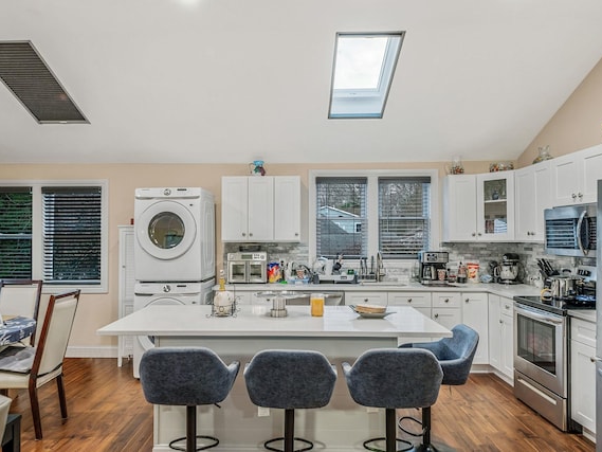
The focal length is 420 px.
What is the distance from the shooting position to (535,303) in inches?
135

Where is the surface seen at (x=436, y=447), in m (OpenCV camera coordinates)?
(0.88, 1.44, 2.76)

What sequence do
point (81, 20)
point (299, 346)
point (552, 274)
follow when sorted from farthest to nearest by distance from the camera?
point (552, 274) > point (81, 20) > point (299, 346)

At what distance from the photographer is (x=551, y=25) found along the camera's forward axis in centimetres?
354

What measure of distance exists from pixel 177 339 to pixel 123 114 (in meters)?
2.79

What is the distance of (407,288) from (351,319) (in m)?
1.92

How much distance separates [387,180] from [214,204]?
216cm

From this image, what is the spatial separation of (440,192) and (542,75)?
162cm

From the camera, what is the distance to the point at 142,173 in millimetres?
5130

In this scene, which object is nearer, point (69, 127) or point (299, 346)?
point (299, 346)

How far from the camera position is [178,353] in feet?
6.70

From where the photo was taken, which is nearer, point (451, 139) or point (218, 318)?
point (218, 318)

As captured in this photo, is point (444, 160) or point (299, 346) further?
point (444, 160)

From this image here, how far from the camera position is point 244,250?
5139 millimetres

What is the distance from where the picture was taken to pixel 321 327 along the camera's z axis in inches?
95.9

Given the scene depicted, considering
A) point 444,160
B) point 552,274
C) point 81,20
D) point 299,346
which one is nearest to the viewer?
point 299,346

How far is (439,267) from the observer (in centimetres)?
485

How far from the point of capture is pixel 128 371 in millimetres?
4488

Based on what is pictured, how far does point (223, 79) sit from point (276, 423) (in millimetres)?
3014

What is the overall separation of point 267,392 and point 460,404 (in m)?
2.32

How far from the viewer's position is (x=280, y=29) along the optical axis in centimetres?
348

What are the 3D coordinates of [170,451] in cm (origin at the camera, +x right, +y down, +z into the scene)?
(-83, 143, 263)

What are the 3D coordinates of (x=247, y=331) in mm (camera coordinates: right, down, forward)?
(-307, 600, 2364)
